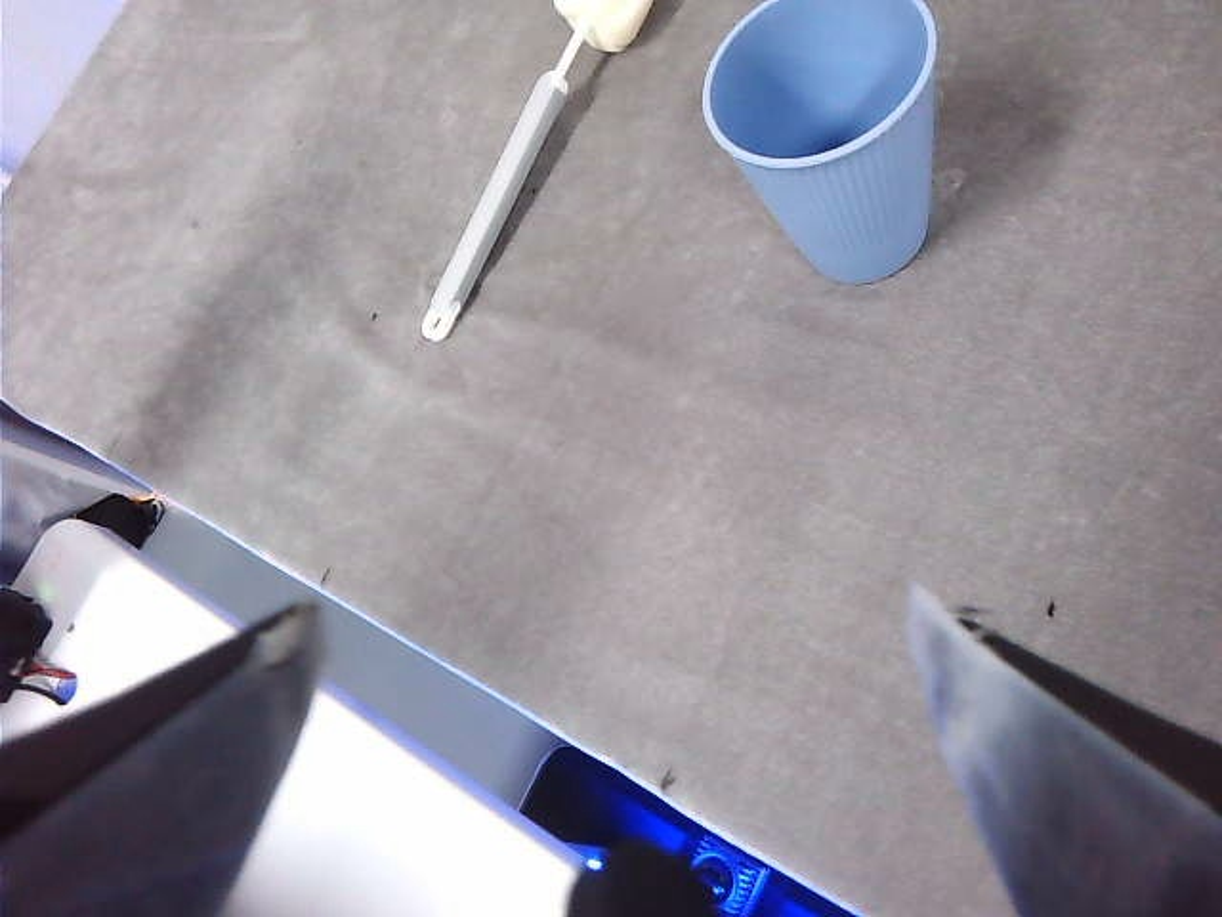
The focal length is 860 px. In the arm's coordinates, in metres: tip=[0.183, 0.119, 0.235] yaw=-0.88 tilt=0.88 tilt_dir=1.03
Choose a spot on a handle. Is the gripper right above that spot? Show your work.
Handle: pixel (548, 94)
Spot straight below the gripper: (846, 769)
Gap right in the image: about -0.123 m
Gap up in the image: about 0.358 m
Image right, in the arm's axes = (cos(yaw), sin(yaw)) = (cos(-0.88), sin(-0.88)) = (0.637, -0.771)
Image up, in the arm's axes = (-sin(yaw), cos(yaw)) = (0.771, 0.637)
Move = gap right * image right + gap up * image up = -0.123 * (0.637, -0.771) + 0.358 * (0.771, 0.637) = (0.198, 0.323) m
Goal = tip + move = (0.183, 0.119) + (0.198, 0.323) = (0.381, 0.442) m
Length of the move = sqrt(0.198^2 + 0.323^2) = 0.379 m
Lined up (within 0.02 m)? 0.379 >= 0.02, so no
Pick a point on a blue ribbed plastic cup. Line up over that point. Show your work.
Blue ribbed plastic cup: pixel (816, 85)
Spot straight below the gripper: (846, 769)
Gap right in the image: about 0.026 m, ignoring height (the point only appears left of the landing spot because of the viewpoint)
Gap up in the image: about 0.262 m
Image right, in the arm's axes = (cos(yaw), sin(yaw)) = (cos(-0.88), sin(-0.88)) = (0.637, -0.771)
Image up, in the arm's axes = (-sin(yaw), cos(yaw)) = (0.771, 0.637)
Move = gap right * image right + gap up * image up = 0.026 * (0.637, -0.771) + 0.262 * (0.771, 0.637) = (0.219, 0.147) m
Goal = tip + move = (0.183, 0.119) + (0.219, 0.147) = (0.402, 0.266) m
Length of the move = sqrt(0.219^2 + 0.147^2) = 0.264 m
Lined up to begin with (within 0.02 m)? 0.264 >= 0.02, so no
